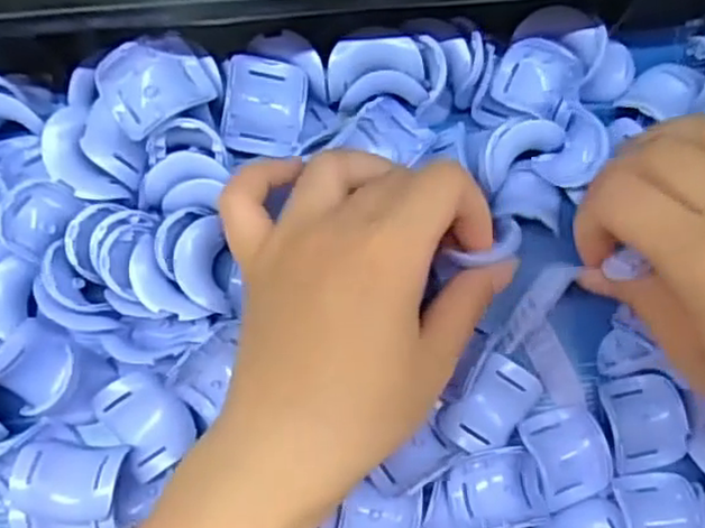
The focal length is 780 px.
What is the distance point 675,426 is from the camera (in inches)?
11.67

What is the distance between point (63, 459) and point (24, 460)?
13 millimetres

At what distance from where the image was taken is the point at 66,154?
306mm

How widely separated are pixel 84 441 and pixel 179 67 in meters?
0.15

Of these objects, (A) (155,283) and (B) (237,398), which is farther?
(A) (155,283)

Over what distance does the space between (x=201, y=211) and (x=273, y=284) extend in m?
0.06

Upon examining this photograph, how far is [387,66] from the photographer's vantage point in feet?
1.03

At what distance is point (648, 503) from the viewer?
0.973 ft

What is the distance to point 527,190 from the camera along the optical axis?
31.6 centimetres

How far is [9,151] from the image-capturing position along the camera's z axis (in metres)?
0.32

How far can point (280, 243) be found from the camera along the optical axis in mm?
265

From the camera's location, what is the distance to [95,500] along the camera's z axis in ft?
0.94

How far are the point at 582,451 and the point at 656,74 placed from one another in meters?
0.16

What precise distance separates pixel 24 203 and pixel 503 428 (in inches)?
7.98

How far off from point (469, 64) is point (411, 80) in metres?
0.02

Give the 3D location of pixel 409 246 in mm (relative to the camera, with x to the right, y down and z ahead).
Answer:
(18, -5, 244)

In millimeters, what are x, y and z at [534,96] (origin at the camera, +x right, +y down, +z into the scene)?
(77, -69, 324)

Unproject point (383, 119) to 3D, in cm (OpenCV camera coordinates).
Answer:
(1.4, -6.0, 33.4)

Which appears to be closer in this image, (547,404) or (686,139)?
(686,139)

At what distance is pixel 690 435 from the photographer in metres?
0.29

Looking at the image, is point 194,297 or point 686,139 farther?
point 194,297
